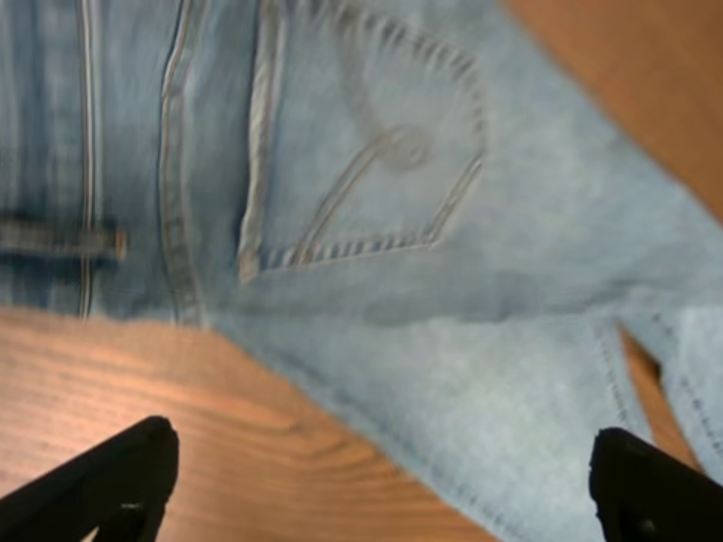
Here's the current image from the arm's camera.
> how far the surface at (x=130, y=196) from the surface at (x=332, y=428)
[mm] Roughly is fine.
190
> Depth to the surface at (x=436, y=363), please. [mm] Roughly is fine.
348
> Quick one: the surface at (x=231, y=207) nearer the lens than the surface at (x=332, y=428)?
Yes.
> Estimate the distance from the camera to the surface at (x=696, y=465). [mm] Roughly is fine.
503
> Compute the depth of the surface at (x=5, y=106) in camera coordinates. [mm] Roughly is fine.
224
> What is the true 3D distance from the surface at (x=436, y=363) to the surface at (x=434, y=429) in mm? Roughly is fine.
55
> Which is nearest the camera out of the surface at (x=130, y=196) and the surface at (x=434, y=429)?
surface at (x=130, y=196)
> The surface at (x=231, y=207) from the surface at (x=696, y=465), distance in mm? Roughly is fine.
548
